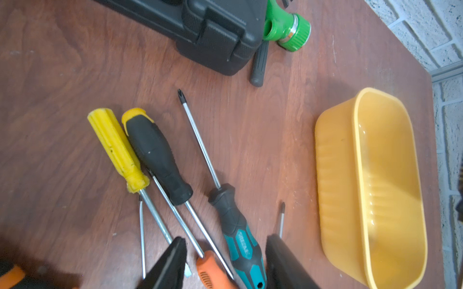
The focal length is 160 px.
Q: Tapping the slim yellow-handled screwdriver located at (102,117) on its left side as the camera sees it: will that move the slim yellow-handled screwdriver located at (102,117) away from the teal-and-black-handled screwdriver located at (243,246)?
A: no
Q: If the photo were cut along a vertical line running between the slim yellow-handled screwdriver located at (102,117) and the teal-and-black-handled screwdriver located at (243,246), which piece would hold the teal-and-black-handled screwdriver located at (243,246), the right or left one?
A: right
